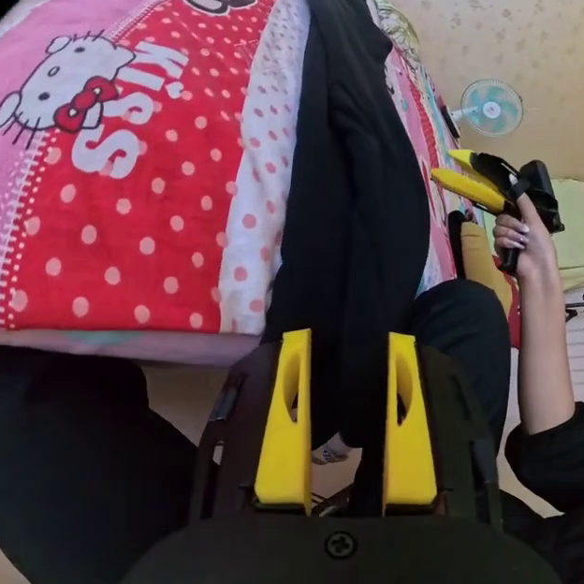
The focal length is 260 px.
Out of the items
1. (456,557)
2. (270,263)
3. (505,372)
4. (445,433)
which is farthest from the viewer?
(505,372)

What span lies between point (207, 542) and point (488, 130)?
1728 mm

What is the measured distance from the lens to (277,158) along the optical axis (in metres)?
0.182

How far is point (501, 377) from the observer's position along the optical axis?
0.231 m

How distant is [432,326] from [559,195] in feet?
7.686

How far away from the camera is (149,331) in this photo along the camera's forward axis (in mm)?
124

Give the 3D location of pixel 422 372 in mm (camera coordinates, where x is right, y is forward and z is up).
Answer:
(48, 85, -29)

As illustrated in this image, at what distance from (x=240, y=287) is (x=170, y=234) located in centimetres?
5.0

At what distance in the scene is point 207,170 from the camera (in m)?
0.142

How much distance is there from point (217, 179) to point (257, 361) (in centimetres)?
10.6

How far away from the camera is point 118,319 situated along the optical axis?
107 mm

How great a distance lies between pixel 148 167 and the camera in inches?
4.67

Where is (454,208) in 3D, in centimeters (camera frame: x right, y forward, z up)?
(48.0, 69.9, 28.0)

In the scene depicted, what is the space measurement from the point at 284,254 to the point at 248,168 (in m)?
0.060

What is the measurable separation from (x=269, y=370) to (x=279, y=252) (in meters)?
0.096

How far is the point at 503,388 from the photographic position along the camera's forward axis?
9.09 inches

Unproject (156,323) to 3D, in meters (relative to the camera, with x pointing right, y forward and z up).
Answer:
(-0.065, 0.119, -0.012)

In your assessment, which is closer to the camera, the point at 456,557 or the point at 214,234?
the point at 456,557

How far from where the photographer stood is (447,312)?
0.884 ft

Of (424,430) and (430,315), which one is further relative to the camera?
(430,315)

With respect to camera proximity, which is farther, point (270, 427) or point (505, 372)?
point (505, 372)

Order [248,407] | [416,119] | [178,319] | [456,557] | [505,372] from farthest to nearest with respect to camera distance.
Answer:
[416,119], [505,372], [178,319], [248,407], [456,557]

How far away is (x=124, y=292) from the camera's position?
0.110m
